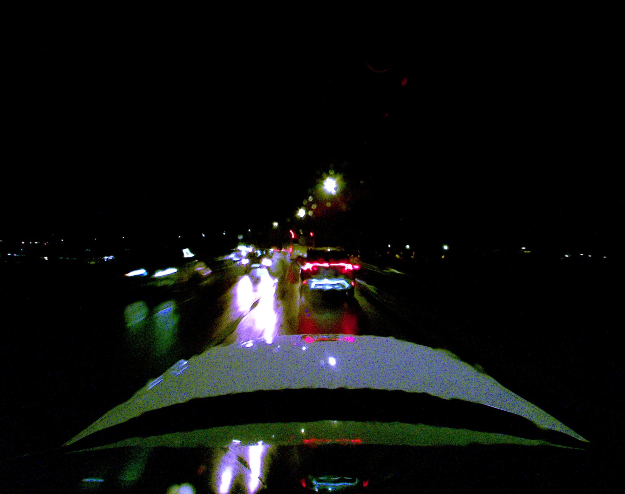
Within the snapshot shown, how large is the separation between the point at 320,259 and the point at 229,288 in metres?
4.22

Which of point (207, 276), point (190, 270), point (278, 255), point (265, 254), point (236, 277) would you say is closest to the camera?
point (190, 270)

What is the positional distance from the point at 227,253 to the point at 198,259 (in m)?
28.6

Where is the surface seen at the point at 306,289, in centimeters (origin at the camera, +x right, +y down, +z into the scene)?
(-29, 116, 634)

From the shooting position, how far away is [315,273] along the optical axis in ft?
20.9

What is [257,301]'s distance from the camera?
259 inches

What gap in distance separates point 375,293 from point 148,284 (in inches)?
307

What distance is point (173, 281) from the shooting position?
8.33 m

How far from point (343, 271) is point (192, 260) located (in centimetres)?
632

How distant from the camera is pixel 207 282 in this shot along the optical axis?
1038 cm

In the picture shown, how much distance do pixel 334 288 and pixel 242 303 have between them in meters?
2.57

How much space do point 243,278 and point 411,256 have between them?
357 inches

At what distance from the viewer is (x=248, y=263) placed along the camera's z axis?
49.8ft

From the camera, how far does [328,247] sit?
664cm

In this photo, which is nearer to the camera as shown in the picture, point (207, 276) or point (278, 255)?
point (207, 276)

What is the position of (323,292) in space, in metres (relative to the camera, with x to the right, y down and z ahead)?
(0.18, 1.25, 6.30)

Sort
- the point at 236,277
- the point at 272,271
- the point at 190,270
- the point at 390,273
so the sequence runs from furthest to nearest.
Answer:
the point at 272,271
the point at 236,277
the point at 190,270
the point at 390,273

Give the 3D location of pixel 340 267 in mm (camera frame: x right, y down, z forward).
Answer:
(645, 601, 6452)

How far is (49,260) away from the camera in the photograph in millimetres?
9792

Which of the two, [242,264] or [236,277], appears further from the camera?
[242,264]

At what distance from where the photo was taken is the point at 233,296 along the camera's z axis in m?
7.21

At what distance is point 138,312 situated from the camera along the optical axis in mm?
7908

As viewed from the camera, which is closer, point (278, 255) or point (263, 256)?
point (263, 256)
